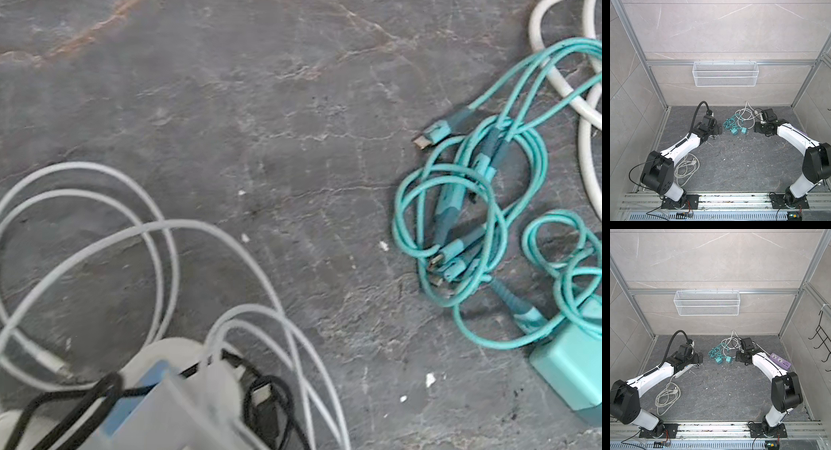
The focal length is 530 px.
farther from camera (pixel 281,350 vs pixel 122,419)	pixel 281,350
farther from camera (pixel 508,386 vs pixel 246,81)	pixel 246,81
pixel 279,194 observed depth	28.9 centimetres
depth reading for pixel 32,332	25.1 centimetres
